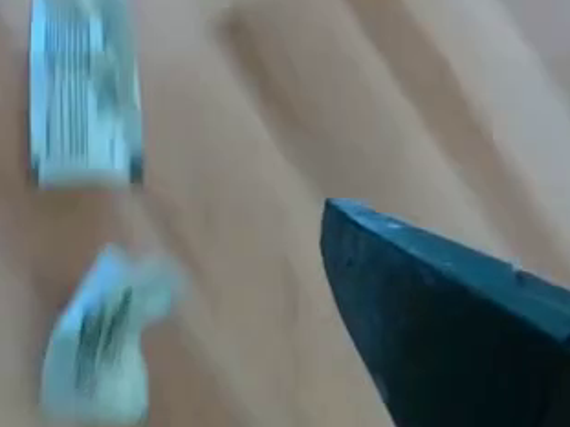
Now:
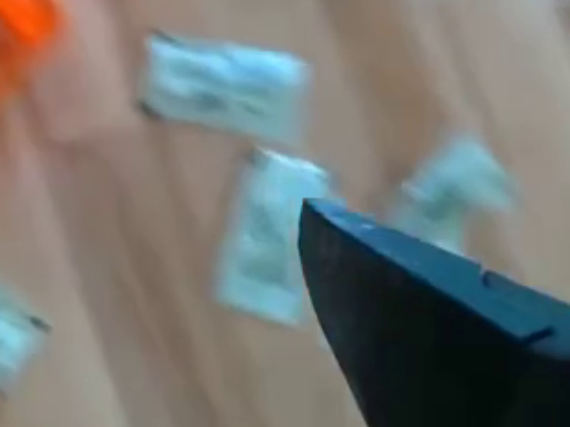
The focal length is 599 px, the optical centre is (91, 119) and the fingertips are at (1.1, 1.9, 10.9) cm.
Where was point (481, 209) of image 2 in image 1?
[159, 318]
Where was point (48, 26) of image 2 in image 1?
out of view
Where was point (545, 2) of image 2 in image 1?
[194, 23]
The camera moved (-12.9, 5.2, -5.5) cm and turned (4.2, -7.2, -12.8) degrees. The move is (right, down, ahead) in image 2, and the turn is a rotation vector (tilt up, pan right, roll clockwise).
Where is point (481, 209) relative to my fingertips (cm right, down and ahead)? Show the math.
Match in image 1: (159, 318)
Lens distortion: small
With the camera's turn undone = (159, 318) rotated by (-4.2, 7.2, 12.8) degrees = (186, 391)
Disparity in x = 186 - 481 = -295 px
Pixels from centre = 186 - 91 = 95 px
Depth = (focal length * move right - pixels from centre * move ahead) / disparity = (599 * (-12.9) - 95 * (-5.5)) / (-295) = (-7727.1 - (-522.5)) / (-295) = -7204.6 / (-295) = 24.4 cm
Right of the camera ~ 16.1 cm
Down from the camera ~ 3.7 cm
Offset = (right, down, depth) - fingertips = (16.1, 3.7, 24.4) - (1.1, 1.9, 10.9) = (15.0, 1.8, 13.5) cm
Would closing now pinch that exact spot? no
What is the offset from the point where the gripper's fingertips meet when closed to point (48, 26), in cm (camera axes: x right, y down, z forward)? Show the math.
Match in image 1: out of view, so can't triangulate
Depth ~ 19.8 cm
Right of the camera = (x - centre x) * depth / focal length = (48 - 91) * 19.8 / 599 = -1.4 cm
Down from the camera = (y - centre y) * depth / focal length = (26 - 119) * 19.8 / 599 = -3.1 cm
Offset = (right, down, depth) - fingertips = (-1.4, -3.1, 19.8) - (1.1, 1.9, 10.9) = (-2.5, -5.0, 8.9) cm
Would closing now pinch that exact spot? no
